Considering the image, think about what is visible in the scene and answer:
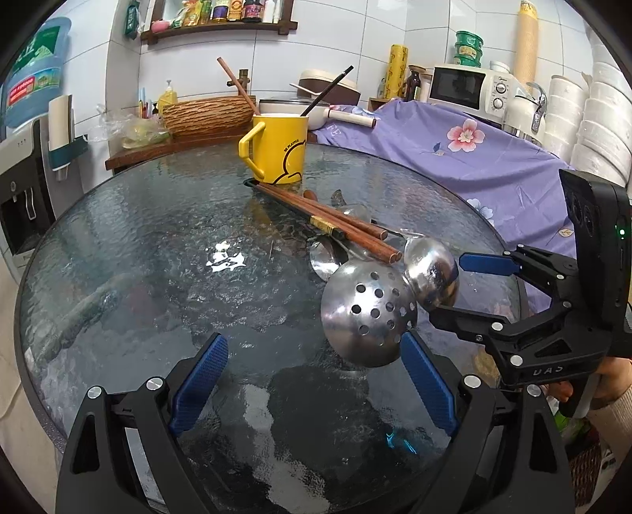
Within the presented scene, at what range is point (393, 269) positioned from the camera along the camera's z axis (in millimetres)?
144

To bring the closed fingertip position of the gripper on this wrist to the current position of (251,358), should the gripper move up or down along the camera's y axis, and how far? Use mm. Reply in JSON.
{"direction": "down", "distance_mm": 19}

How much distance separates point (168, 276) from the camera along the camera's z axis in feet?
0.57

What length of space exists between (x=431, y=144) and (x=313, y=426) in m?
1.00

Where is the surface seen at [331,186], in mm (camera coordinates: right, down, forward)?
(24, -124, 362)

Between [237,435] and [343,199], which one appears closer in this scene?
[237,435]

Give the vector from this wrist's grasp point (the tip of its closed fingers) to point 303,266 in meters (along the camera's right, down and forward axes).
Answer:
(-0.010, -0.034, 0.071)

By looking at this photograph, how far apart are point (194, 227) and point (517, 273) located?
1.040 ft

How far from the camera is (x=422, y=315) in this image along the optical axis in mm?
171

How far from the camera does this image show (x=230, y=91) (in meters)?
0.92

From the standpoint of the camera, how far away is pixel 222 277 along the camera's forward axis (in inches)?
7.14

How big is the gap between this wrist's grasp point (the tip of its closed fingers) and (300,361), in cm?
2.3

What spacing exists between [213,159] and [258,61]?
2.918 feet

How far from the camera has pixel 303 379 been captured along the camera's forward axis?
0.410 feet

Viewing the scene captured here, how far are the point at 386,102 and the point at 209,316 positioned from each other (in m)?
1.37

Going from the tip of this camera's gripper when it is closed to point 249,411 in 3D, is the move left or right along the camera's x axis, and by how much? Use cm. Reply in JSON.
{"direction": "left", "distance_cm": 3.4}

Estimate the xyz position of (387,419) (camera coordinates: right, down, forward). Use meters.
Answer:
(0.039, 0.083, 0.108)

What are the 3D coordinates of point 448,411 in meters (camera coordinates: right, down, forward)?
(0.043, 0.048, 0.060)

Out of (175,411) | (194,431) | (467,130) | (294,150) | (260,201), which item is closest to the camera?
(175,411)

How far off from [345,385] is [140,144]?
96.8 cm

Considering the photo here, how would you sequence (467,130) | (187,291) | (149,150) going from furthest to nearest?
(467,130)
(149,150)
(187,291)

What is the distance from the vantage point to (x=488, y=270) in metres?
0.18

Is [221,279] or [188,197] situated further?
[188,197]

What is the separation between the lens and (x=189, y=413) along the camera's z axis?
6.9 cm

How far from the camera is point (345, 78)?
105.4cm

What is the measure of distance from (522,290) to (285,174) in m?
0.35
